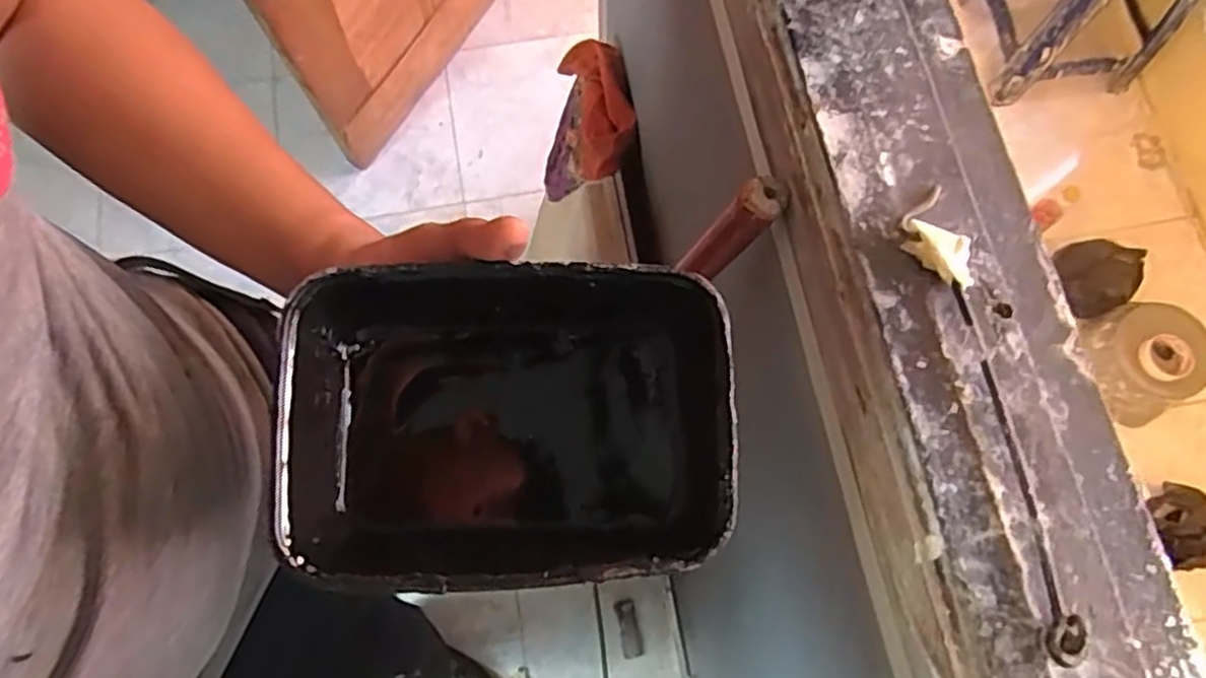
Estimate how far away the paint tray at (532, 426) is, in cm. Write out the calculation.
Edge pixels: (274, 429), (737, 426)
Physical size ≈ 18.6 cm
Size in the image = √((737 - 274)² + (429 - 426)²) = 463 px
Focal length ≈ 720 px
Depth = focal length · physical size / size in the image = 720 · 18.6 / 463 = 28.9 cm
